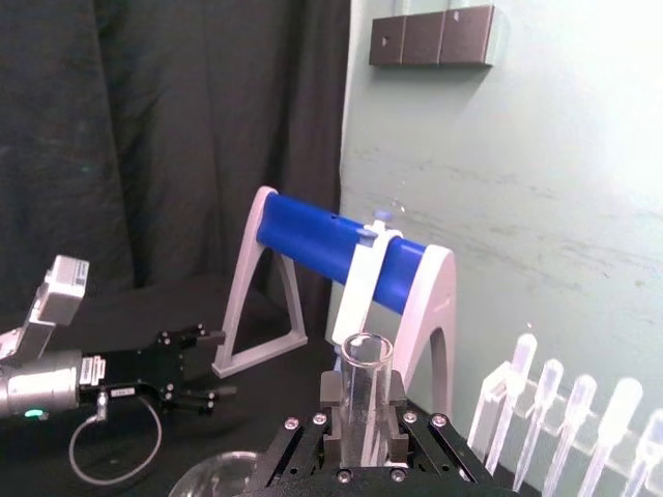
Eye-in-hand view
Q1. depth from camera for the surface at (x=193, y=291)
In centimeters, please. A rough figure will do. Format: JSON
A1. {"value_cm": 85}

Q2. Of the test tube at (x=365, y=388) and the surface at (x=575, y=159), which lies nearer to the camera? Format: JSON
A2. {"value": "test tube at (x=365, y=388)"}

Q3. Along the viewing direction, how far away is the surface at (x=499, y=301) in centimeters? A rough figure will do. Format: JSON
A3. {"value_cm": 78}

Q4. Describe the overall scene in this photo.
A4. A robot gripper holds a clear glass tube in a lab-like workspace with a dark surface. Behind it is a blue cylinder on a pale stand, with another robot arm to the left and a rack of plastic pipettes to the right. A black curtain and a pale wall form the background.

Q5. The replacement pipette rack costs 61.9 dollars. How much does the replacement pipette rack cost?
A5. The replacement pipette rack costs 61.9 dollars.

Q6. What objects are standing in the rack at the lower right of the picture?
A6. They are translucent plastic transfer pipettes.

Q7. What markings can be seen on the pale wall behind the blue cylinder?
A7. The wall has faint grey streaks and scuff marks.

